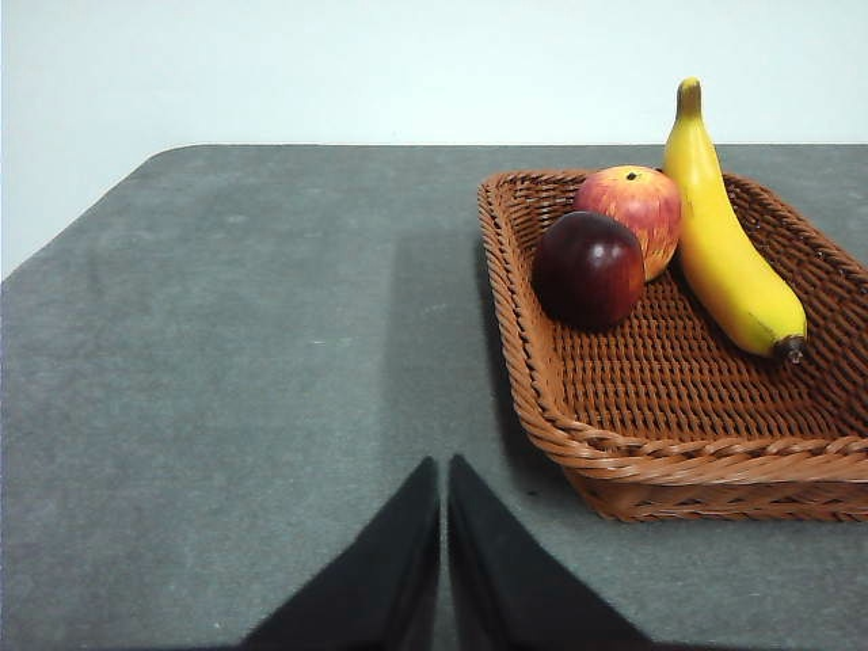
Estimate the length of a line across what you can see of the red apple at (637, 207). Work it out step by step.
Actual size ~ 6.7 cm
Opposite edges: (602, 170), (675, 248)
Apparent size = sqrt((675 - 602)**2 + (248 - 170)**2) = 107 px
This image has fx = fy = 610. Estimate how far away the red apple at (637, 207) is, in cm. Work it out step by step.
Depth = focal length * actual size / apparent size = 610 * 6.7 / 107 = 38.2 cm
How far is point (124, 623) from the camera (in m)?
0.22
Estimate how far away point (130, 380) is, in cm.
33.2
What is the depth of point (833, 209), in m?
0.55
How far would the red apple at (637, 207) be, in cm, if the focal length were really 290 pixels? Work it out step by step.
Depth = focal length * actual size / apparent size = 290 * 6.7 / 107 = 18.2 cm
